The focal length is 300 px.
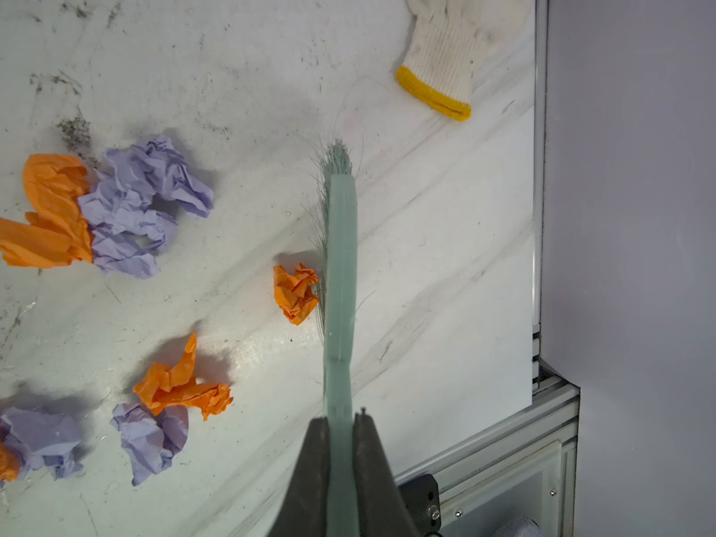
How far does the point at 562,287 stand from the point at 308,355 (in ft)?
1.042

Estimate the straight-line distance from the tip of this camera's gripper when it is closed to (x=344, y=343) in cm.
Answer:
2.5

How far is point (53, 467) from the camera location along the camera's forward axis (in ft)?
0.602

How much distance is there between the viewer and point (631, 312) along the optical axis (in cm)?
32.4

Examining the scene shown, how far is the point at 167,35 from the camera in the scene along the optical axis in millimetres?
166

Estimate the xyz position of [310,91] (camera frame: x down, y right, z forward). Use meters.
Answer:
(-0.114, -0.033, 0.203)

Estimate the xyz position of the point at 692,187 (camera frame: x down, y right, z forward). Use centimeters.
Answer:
(-6.2, 26.9, 26.0)

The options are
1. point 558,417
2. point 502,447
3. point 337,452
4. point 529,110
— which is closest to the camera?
point 337,452

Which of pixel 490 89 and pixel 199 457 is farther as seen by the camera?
pixel 490 89

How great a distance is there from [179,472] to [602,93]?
0.480 meters

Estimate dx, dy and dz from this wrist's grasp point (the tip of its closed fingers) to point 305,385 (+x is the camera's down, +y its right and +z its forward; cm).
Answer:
(4.3, -3.6, 15.6)

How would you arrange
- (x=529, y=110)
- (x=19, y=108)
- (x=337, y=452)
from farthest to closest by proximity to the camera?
(x=529, y=110)
(x=19, y=108)
(x=337, y=452)

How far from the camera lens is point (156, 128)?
17.4 centimetres

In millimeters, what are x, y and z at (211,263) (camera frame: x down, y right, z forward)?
(-4, -102, 203)

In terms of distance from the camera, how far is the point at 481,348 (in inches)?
12.61

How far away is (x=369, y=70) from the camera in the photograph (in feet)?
0.707

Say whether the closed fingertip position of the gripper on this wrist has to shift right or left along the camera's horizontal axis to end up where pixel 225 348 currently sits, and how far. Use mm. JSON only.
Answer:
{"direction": "left", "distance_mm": 91}

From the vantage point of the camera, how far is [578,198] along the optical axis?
1.106ft

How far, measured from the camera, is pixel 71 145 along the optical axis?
0.526ft

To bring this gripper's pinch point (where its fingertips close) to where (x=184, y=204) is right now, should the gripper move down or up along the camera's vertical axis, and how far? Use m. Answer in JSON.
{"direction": "up", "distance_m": 0.085}

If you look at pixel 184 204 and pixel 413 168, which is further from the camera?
pixel 413 168

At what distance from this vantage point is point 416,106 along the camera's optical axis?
9.28 inches

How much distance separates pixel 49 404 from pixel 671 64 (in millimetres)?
510

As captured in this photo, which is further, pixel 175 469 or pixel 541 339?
pixel 541 339

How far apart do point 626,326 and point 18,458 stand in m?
0.505

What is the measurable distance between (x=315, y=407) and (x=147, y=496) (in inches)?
5.39

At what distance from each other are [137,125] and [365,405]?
26.4cm
